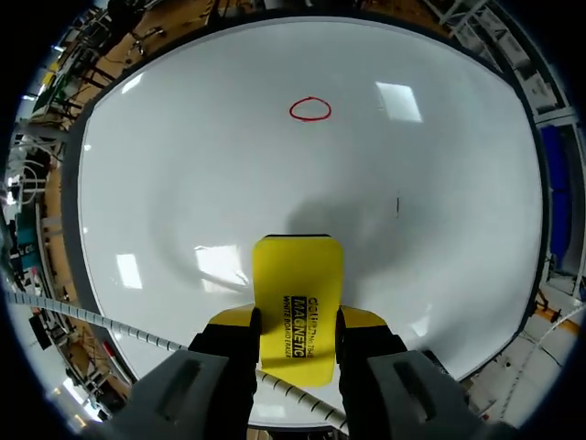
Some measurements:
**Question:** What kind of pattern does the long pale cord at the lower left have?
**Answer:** It has dark bands repeating along its pale length.

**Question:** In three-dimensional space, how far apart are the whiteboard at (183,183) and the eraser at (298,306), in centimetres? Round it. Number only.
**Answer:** 14

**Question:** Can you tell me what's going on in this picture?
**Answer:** A gripper is holding a yellow magnetic eraser over a whiteboard with a few marks on it, with a cluttered room around the edges.

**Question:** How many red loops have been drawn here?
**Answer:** There is one red loop.

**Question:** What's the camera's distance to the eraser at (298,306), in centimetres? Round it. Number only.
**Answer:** 10

